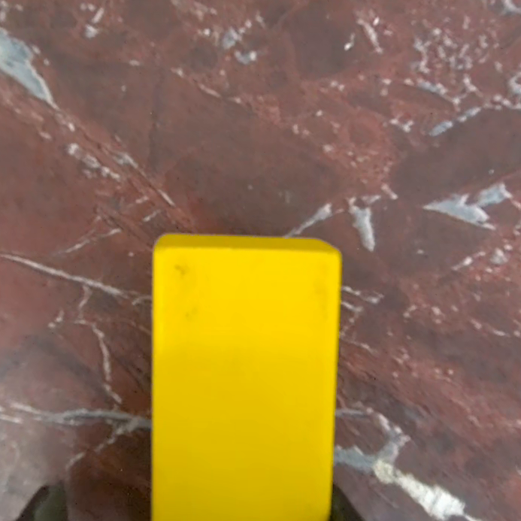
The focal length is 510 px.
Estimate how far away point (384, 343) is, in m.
0.103
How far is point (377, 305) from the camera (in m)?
0.103
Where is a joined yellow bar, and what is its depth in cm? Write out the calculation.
Pixel: (244, 294)
Endpoints: (153, 453), (332, 455)
Apparent size = sqrt((332 - 153)**2 + (455 - 453)**2) = 179 px
Physical size ~ 2.9 cm
Depth = focal length * physical size / apparent size = 510 * 2.9 / 179 = 8.3 cm
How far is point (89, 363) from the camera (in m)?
0.104
